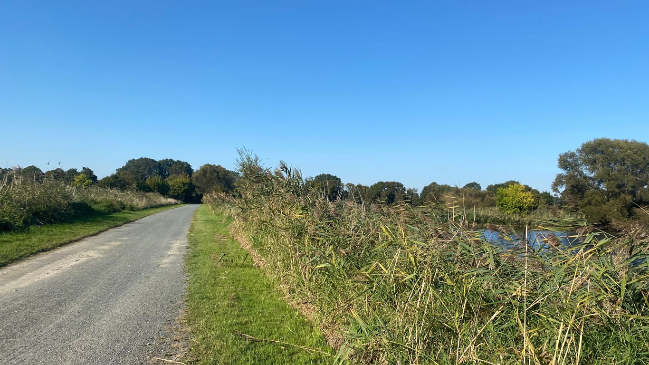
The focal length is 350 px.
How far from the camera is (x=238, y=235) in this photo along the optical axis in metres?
14.6

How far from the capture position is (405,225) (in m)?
4.44

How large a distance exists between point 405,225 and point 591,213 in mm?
5689

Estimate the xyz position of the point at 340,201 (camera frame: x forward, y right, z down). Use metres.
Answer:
(7.55, 0.34, 0.41)

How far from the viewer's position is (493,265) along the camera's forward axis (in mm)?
3012

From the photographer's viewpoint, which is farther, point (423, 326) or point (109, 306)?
point (109, 306)

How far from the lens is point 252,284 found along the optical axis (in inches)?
304

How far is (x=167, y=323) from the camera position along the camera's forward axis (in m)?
5.02

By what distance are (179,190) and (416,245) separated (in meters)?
76.8

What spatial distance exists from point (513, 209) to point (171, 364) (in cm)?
917

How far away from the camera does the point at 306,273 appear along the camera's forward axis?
6.00 metres

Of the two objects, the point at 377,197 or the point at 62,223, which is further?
the point at 62,223

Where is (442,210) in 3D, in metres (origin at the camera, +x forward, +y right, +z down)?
(4.81, 1.62, 0.38)

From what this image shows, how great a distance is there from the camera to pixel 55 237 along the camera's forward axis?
1176cm

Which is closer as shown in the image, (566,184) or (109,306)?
(109,306)

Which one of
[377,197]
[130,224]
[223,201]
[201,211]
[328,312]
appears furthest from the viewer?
[201,211]

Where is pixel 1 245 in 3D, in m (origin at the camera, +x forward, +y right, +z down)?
(9.44, -8.70, 1.71)

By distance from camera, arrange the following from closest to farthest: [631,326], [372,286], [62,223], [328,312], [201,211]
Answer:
1. [631,326]
2. [372,286]
3. [328,312]
4. [62,223]
5. [201,211]

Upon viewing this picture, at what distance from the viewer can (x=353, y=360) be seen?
12.7 feet

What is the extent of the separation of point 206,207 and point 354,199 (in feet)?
128

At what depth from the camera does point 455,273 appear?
133 inches

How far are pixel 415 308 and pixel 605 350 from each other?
1418 millimetres

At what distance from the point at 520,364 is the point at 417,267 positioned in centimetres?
115
